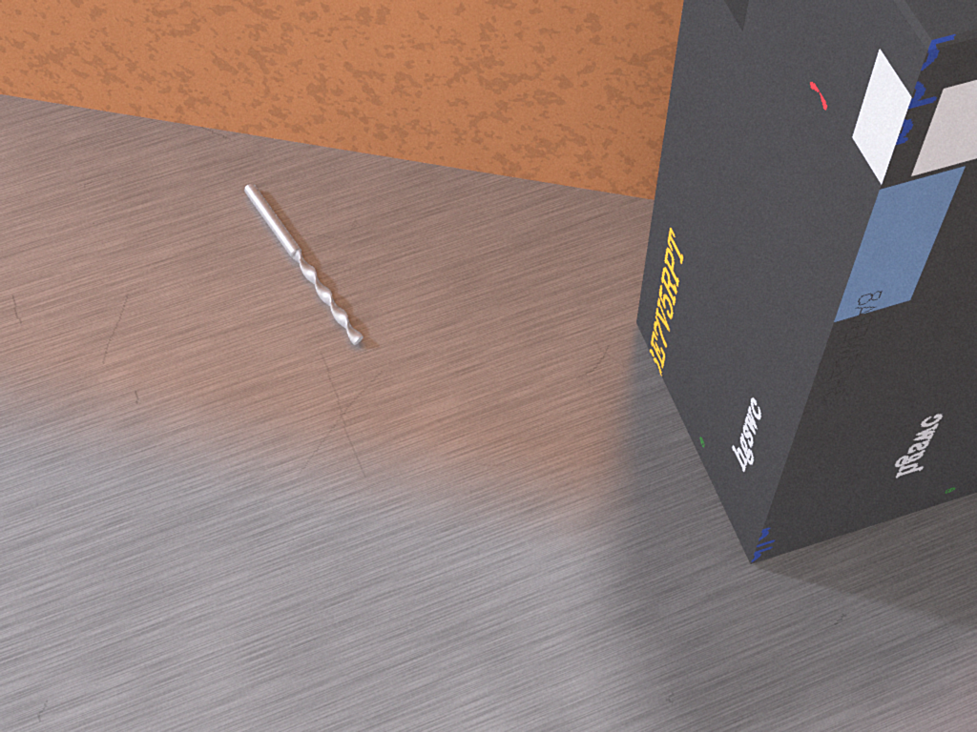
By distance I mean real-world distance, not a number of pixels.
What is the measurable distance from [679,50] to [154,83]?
0.155 m

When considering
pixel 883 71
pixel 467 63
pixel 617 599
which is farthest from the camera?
pixel 467 63

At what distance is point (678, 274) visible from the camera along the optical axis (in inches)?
12.16

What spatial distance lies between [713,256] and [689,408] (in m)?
0.051

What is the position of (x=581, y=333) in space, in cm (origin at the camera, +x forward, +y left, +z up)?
(34.9, -2.2, 0.8)

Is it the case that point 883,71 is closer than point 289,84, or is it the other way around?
point 883,71

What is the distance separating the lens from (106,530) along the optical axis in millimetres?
321

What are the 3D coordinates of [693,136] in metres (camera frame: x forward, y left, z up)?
(0.278, -0.038, 0.043)

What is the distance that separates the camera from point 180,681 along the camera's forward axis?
0.303 metres

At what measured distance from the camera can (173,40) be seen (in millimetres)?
358

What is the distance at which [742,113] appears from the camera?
25.2cm

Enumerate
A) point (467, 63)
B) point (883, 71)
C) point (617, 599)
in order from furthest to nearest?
point (467, 63) > point (617, 599) > point (883, 71)

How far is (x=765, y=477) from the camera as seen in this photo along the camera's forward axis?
0.291 meters

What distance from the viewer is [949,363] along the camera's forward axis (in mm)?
267

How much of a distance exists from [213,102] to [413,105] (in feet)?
0.174

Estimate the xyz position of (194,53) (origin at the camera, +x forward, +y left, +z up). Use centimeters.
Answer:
(36.0, 7.1, 7.5)

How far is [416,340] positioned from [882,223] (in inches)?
5.87

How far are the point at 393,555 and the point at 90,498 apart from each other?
0.222 ft

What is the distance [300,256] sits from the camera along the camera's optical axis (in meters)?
0.357

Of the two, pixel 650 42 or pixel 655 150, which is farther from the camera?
pixel 655 150

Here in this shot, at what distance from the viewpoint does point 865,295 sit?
236mm

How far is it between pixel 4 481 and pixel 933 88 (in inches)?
8.64

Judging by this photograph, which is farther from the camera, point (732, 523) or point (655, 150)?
point (655, 150)
